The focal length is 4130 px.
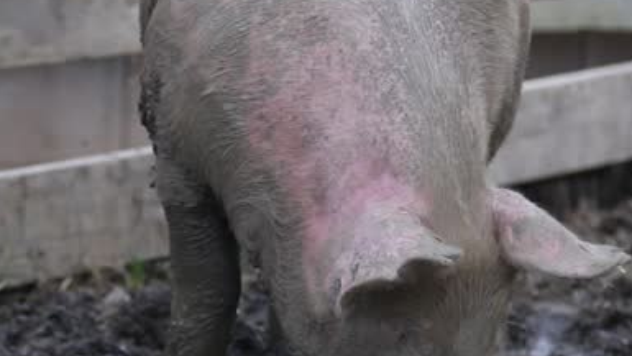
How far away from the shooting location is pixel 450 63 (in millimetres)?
8112

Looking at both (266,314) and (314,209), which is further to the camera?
(266,314)

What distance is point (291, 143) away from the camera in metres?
7.82

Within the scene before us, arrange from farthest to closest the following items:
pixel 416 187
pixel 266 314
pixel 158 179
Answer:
pixel 266 314, pixel 158 179, pixel 416 187

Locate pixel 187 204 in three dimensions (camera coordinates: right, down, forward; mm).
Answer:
(-273, 56, 8823)

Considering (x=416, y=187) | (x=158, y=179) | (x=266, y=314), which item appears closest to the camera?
(x=416, y=187)

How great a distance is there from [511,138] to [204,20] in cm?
574

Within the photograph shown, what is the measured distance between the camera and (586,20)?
16098 mm

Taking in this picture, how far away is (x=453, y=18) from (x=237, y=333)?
8.45 feet

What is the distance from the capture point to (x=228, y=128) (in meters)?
8.12

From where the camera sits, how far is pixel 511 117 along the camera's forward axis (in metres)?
9.32

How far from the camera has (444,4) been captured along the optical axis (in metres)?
8.34

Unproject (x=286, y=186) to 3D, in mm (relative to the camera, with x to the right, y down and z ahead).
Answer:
(-56, 16, 7802)

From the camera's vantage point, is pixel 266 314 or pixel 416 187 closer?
pixel 416 187

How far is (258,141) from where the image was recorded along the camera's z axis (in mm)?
7960

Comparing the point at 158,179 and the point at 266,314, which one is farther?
the point at 266,314

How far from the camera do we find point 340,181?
7.61 metres

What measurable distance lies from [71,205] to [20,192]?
0.26 meters

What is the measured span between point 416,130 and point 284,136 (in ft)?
0.94

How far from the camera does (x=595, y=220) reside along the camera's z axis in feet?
46.2

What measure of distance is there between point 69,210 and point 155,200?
16.7 inches

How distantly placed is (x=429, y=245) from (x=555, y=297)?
17.3 ft

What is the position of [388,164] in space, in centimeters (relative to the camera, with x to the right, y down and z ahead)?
(13, -2, 757)
